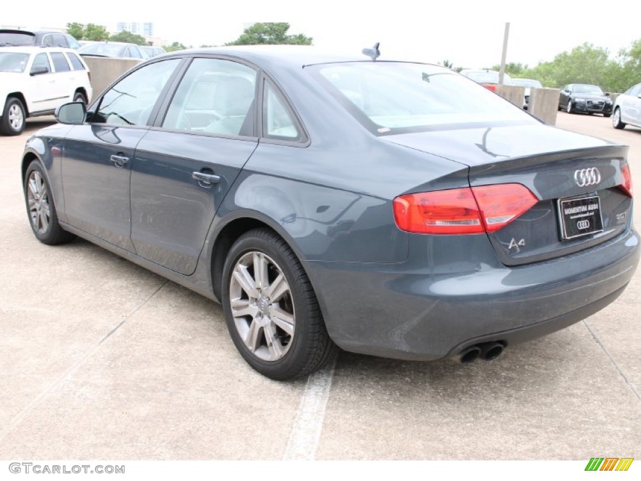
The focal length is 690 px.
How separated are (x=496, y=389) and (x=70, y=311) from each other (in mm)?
2515

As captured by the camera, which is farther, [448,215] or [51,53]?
[51,53]

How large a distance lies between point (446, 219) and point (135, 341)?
1.97 meters

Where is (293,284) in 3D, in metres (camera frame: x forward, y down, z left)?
(3.03, 0.19, 0.12)

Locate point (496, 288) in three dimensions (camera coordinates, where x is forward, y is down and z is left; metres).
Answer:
(2.63, 0.18, -0.67)

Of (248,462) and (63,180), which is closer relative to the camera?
(248,462)

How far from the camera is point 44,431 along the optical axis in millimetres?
2850

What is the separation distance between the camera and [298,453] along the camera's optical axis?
270 centimetres

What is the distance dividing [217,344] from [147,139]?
4.14ft

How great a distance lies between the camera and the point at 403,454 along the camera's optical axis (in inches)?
107

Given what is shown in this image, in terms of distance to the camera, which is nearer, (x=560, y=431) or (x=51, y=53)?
(x=560, y=431)

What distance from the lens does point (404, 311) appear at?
271 cm

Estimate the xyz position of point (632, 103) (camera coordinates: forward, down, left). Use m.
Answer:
(18.24, -3.60, -8.22)

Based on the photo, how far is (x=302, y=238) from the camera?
9.59 ft

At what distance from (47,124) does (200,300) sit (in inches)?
505

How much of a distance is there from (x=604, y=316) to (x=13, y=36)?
15.9 metres

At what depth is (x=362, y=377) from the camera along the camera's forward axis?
336 centimetres

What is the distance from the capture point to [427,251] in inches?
103

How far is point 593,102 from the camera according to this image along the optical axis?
26.8 meters

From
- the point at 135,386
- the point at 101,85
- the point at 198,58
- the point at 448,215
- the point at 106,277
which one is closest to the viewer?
the point at 448,215

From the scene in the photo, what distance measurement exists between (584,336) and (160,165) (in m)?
2.54

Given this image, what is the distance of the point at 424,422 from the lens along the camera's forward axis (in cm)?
295

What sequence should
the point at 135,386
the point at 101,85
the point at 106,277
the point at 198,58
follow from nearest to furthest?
the point at 135,386
the point at 198,58
the point at 106,277
the point at 101,85
